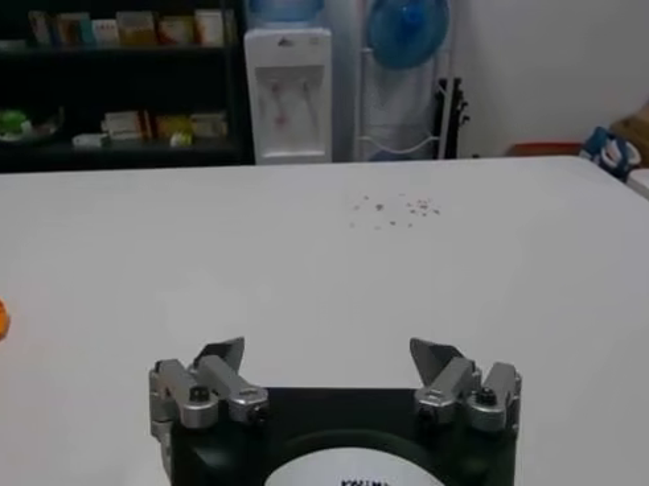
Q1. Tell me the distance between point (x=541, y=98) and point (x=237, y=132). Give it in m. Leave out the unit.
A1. 1.31

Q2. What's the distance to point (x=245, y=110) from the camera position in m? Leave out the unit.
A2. 1.90

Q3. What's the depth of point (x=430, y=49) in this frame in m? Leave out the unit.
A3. 1.45

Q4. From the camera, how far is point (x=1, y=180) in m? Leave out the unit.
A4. 0.66

